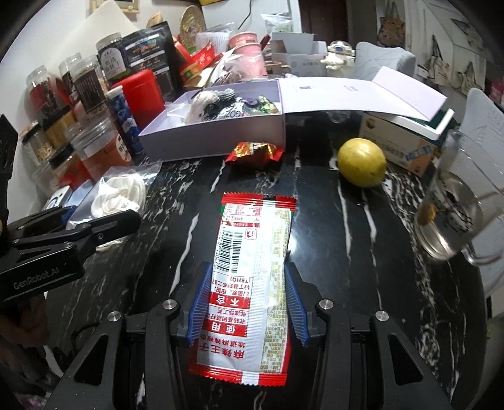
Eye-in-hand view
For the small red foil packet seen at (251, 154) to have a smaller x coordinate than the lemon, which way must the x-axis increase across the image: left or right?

right

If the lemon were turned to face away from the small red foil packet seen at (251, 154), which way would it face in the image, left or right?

right

